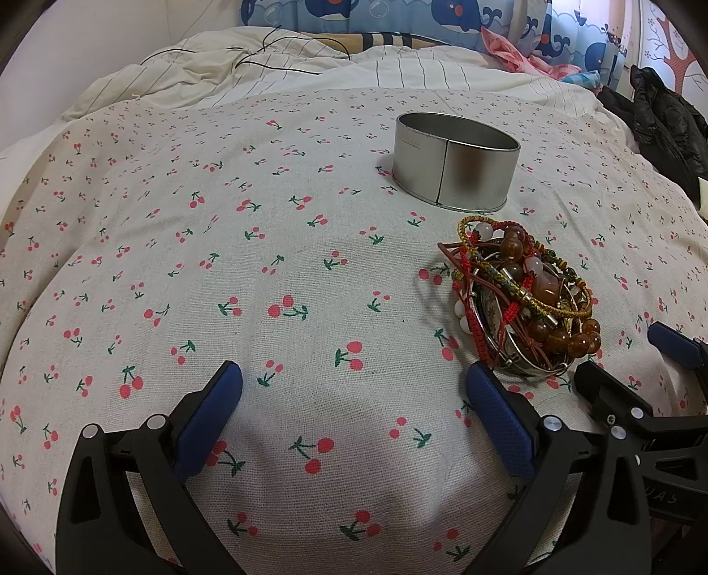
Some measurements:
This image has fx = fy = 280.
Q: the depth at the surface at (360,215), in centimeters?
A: about 16.6 cm
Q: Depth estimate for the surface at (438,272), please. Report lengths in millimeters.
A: about 143 mm
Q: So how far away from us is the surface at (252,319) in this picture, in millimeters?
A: about 123 mm
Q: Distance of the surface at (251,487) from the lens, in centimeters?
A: about 7.0 cm
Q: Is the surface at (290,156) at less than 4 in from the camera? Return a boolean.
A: false
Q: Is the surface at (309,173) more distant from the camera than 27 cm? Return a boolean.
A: false
